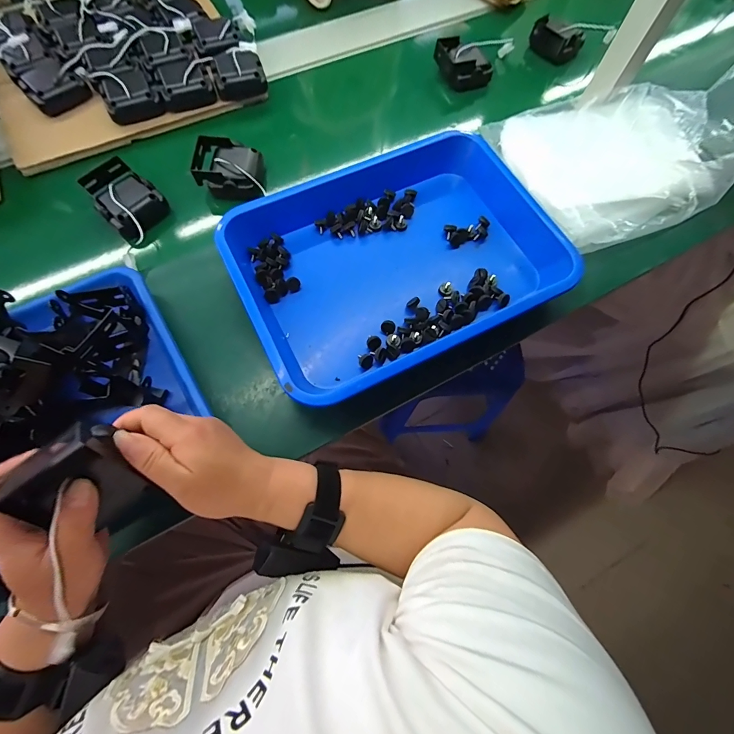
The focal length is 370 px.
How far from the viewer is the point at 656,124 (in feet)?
1.720

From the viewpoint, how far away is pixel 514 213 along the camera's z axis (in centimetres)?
48.6

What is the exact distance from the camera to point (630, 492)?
108.5cm

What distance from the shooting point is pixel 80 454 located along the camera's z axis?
0.839ft

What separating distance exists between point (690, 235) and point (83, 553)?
739 millimetres

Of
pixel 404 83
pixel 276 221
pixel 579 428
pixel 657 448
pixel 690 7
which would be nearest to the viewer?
pixel 276 221

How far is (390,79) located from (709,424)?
1066 millimetres

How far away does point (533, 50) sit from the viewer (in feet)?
2.101

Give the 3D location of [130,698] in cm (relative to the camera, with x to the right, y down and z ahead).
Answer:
(-15.8, 22.2, 24.9)

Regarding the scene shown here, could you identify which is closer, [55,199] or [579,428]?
[55,199]

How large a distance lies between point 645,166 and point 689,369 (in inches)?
18.64

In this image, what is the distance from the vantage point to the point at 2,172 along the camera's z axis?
1.685ft

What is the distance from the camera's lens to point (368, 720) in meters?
0.170

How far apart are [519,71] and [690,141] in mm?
443

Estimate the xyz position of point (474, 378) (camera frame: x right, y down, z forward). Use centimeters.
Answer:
(22.9, 2.4, 78.9)

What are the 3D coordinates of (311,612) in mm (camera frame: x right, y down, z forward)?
(-38, 166, 251)

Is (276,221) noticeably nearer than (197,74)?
Yes

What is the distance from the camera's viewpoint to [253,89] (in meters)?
0.545

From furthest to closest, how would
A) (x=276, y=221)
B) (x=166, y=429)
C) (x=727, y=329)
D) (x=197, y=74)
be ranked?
(x=727, y=329) > (x=197, y=74) > (x=276, y=221) > (x=166, y=429)

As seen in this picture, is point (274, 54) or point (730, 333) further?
point (730, 333)

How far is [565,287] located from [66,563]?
1.628 feet

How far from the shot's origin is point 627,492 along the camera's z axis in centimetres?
108.8

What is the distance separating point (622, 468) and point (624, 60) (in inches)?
39.62
